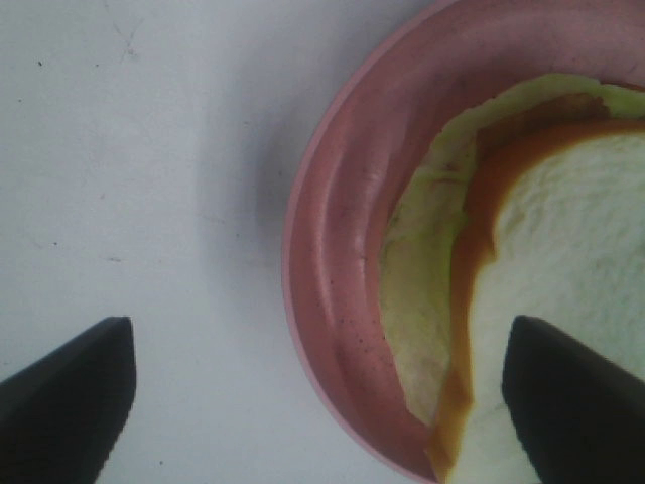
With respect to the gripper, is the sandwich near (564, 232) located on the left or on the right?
right
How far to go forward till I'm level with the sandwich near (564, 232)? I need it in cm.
5.5
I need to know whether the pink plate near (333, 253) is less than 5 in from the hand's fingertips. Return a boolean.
true
